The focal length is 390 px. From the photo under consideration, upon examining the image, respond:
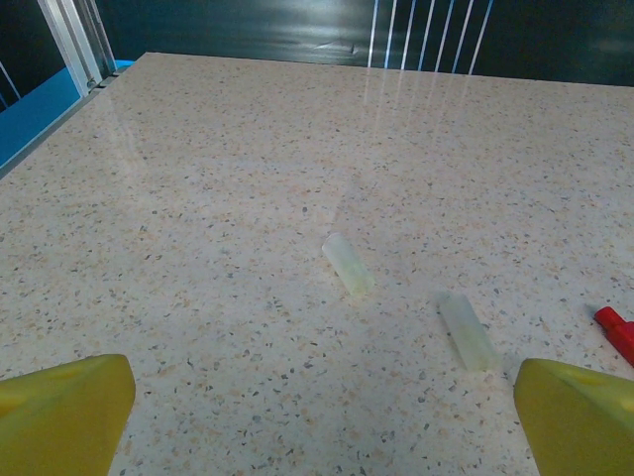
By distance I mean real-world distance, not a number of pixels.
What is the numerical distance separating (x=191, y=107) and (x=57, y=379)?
0.320 meters

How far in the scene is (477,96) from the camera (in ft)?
1.249

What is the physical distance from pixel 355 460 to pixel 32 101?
450 millimetres

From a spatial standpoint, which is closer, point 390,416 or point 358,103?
point 390,416

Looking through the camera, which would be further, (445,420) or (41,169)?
(41,169)

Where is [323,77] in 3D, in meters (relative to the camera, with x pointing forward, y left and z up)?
(0.402, -0.007, 0.167)

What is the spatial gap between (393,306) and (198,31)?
0.384 meters

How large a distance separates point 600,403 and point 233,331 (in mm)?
158

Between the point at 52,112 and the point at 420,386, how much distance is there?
459mm

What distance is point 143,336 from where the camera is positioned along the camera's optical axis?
0.191m

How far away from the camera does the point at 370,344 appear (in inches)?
7.50

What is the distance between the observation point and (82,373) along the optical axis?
7.9 cm

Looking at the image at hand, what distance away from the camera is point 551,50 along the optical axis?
0.395 meters

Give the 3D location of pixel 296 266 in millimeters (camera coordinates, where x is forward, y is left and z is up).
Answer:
(224, 12, -17)

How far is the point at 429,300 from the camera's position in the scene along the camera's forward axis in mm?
209

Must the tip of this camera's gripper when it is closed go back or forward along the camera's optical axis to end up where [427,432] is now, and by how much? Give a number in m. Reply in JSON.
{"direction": "forward", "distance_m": 0.069}

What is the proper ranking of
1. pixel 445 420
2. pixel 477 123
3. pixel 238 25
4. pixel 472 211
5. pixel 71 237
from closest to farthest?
pixel 445 420 < pixel 71 237 < pixel 472 211 < pixel 477 123 < pixel 238 25

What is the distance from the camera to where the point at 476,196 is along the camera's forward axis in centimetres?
27.2

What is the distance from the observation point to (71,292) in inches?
8.22

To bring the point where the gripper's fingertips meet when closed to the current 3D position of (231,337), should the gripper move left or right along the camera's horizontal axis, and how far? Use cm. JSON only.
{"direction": "left", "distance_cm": 4.4}

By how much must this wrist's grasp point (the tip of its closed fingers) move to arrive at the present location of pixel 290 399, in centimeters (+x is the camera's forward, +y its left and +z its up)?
(7.8, 1.3, -3.8)

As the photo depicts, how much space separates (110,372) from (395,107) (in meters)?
0.337

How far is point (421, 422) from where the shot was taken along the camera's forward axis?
16.5cm

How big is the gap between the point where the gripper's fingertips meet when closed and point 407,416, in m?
0.094

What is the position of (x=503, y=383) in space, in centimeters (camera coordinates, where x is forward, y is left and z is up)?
(17.8, -8.7, -6.8)

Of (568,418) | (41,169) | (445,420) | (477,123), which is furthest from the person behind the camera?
(477,123)

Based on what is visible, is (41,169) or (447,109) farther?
(447,109)
